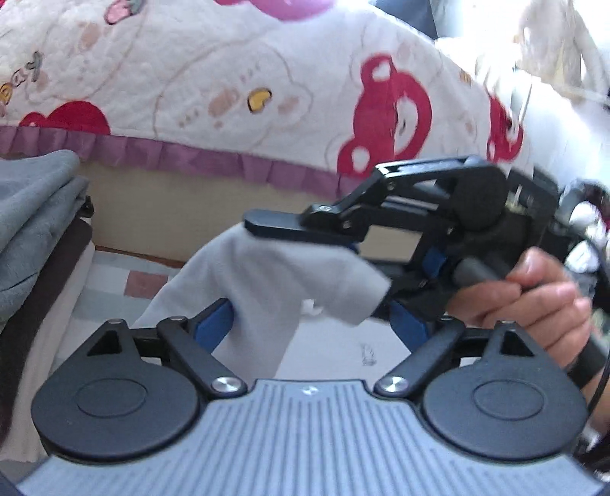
How far into the scene is pixel <138, 203>, counting from the camera? (in centimeters) Answer: Its depth is about 40.9 cm.
Which is closer to where the photo was taken from, pixel <479, 307> or pixel <346, 138>? Answer: That's pixel <479, 307>.
How far would I have to move to get from pixel <346, 138> to pixel <465, 412> in a straight line? (in centimeters) Answer: 47.6 cm or so.
Distance of pixel <465, 412> from camera < 2 cm? Yes or no? Answer: no
What's the length of the vector from pixel <292, 43> to pixel <263, 27>? (in centimeters) Answer: Looks like 5.9 cm.
Estimate the camera's range to pixel <203, 169>. (in centimeters) Answer: Somewhere near 41.7 cm.
